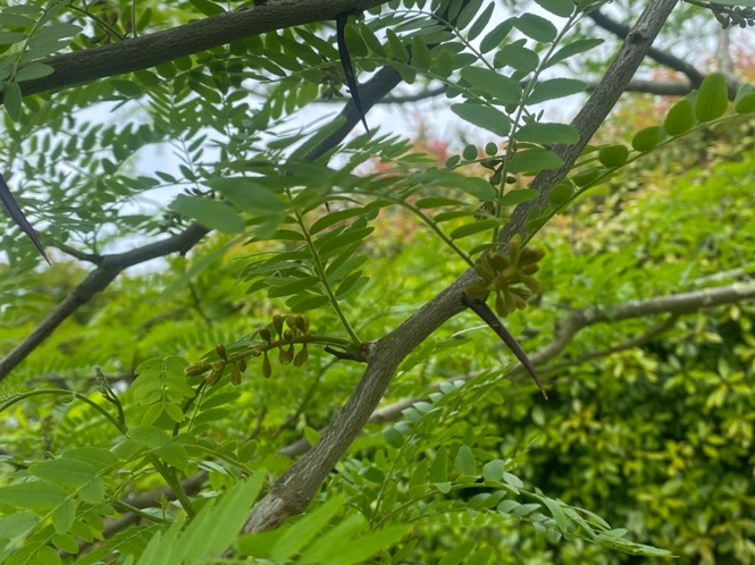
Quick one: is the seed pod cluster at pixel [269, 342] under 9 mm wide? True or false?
False.
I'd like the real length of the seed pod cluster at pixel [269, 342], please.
Roughly 52 mm.
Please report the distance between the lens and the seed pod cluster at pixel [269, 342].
Roughly 551 mm.
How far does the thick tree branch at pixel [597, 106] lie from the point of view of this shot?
Roughly 522 mm.
